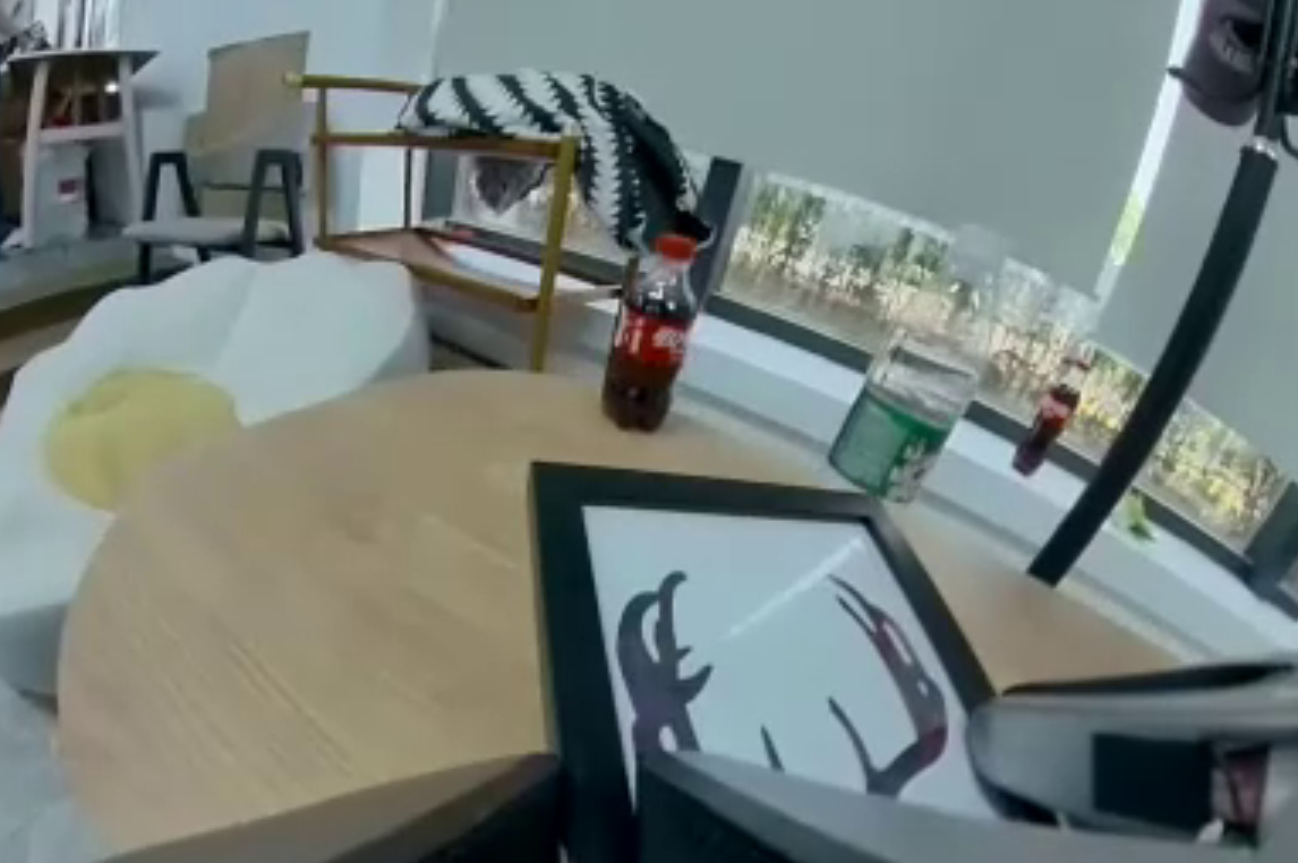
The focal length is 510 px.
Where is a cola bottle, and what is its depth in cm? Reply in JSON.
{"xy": [654, 321], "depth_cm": 41.3}
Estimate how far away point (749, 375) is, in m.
1.02
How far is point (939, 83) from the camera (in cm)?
75.0
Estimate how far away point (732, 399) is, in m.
1.06
